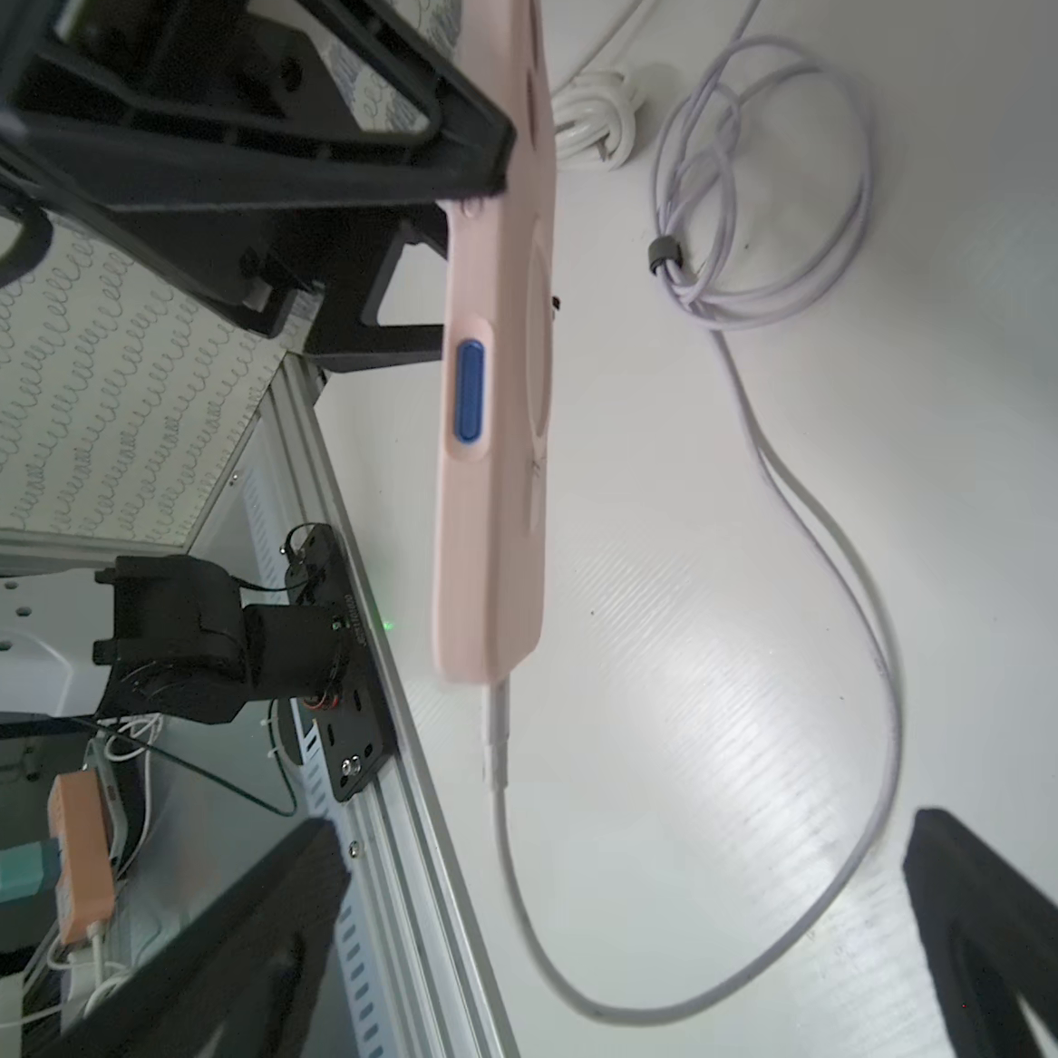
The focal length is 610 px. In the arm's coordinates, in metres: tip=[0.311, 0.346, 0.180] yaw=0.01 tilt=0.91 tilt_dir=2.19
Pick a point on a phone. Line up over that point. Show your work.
Phone: at (502, 393)
Going straight down, the gripper lands at: (886, 748)
Gap right in the image ≈ -0.027 m
Gap up in the image ≈ 0.077 m
Image right, in the arm's axes = (cos(yaw), sin(yaw)) = (cos(0.01), sin(0.01)) = (1.000, 0.010)
Image up, in the arm's axes = (-sin(yaw), cos(yaw)) = (-0.010, 1.000)
Move = gap right · image right + gap up · image up = -0.027 · (1.000, 0.010) + 0.077 · (-0.010, 1.000) = (-0.028, 0.077) m
Target = tip + move = (0.311, 0.346) + (-0.028, 0.077) = (0.283, 0.423) m
Distance to move = √((-0.028)² + 0.077²) = 0.082 m
Lined up to begin with (within 0.02 m)? 0.082 ≥ 0.02, so no
